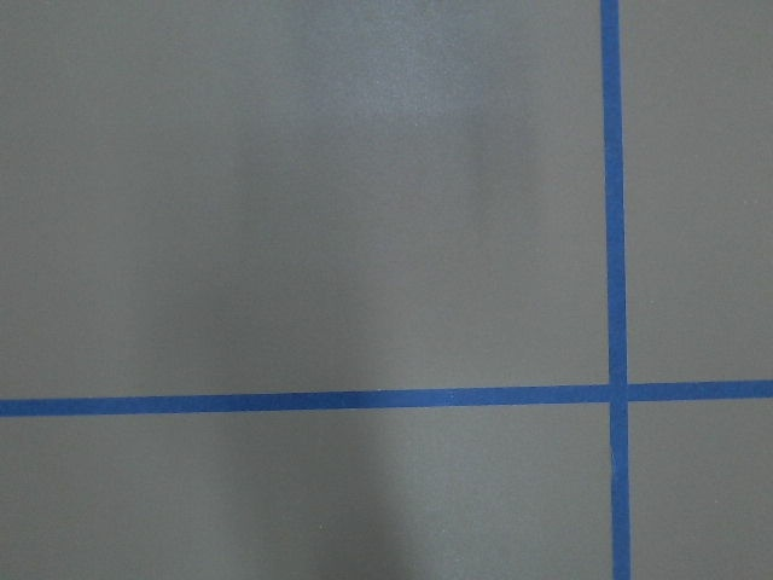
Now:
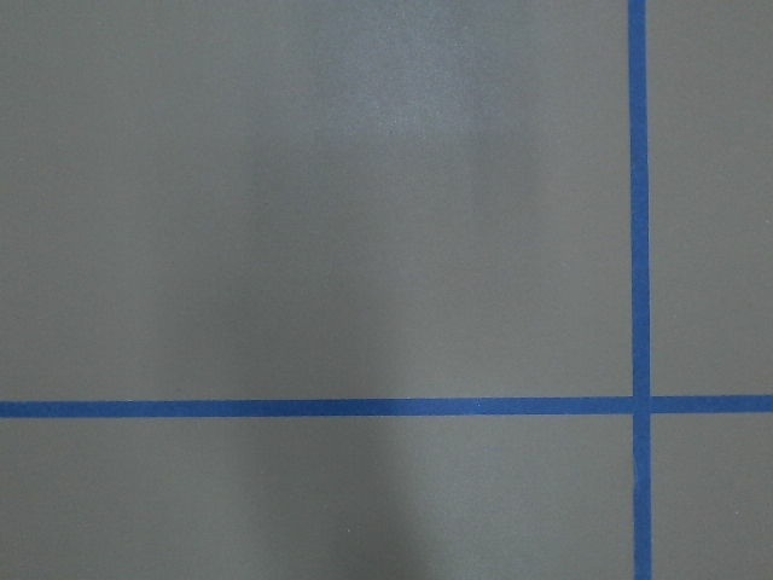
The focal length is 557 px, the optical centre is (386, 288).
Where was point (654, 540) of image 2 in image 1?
[632, 531]
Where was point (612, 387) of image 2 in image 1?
[589, 375]
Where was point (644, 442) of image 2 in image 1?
[621, 431]
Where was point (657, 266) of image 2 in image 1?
[633, 250]
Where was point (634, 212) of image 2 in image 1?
[609, 194]
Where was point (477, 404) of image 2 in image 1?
[450, 395]
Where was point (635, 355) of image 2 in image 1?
[612, 342]
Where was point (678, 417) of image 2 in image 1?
[656, 405]
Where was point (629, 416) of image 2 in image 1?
[607, 404]
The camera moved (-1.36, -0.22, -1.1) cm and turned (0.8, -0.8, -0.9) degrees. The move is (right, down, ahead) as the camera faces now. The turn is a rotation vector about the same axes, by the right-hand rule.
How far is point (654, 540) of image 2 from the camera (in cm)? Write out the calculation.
Same point in image 1: (632, 531)
Lens distortion: small
Without the rotation = (632, 531) rotated by (-0.8, 0.8, 0.9) degrees = (639, 546)
Disparity in x = 639 - 654 = -15 px
Pixels from centre = 639 - 386 = 253 px
Depth = (focal length × move right - pixels from centre × move ahead) / disparity = (557 × (-1.36) - 253 × (-1.1)) / (-15) = (-757.52 - (-278.3)) / (-15) = -479.22 / (-15) = 31.9 cm
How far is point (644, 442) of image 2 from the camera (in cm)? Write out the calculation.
Same point in image 1: (621, 431)
Lens distortion: small
Without the rotation = (621, 431) rotated by (-0.8, 0.8, 0.9) degrees = (629, 444)
Disparity in x = 629 - 644 = -15 px
Pixels from centre = 629 - 386 = 243 px
Depth = (focal length × move right - pixels from centre × move ahead) / disparity = (557 × (-1.36) - 243 × (-1.1)) / (-15) = (-757.52 - (-267.3)) / (-15) = -490.22 / (-15) = 32.7 cm
